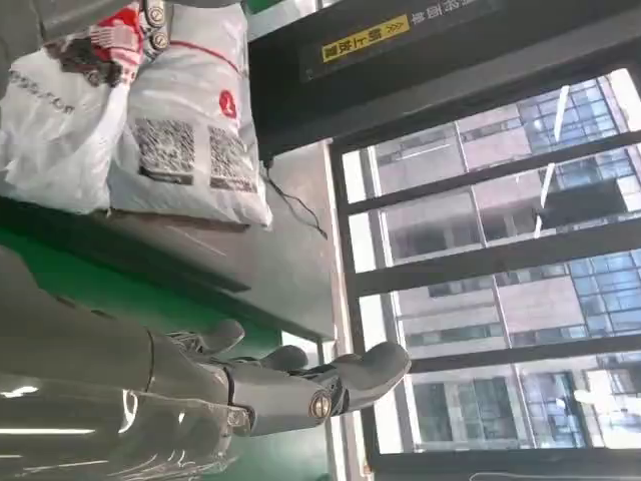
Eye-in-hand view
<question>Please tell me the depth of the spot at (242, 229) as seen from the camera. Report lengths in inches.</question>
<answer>Approx. 18.3in</answer>
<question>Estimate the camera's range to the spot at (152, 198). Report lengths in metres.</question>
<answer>Approx. 0.335m</answer>
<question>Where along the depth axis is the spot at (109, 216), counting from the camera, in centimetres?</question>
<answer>Approx. 30.5cm</answer>
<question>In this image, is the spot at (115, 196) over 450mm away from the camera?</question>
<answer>Nope</answer>
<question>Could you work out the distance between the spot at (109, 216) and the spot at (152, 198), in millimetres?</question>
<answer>Approx. 39mm</answer>
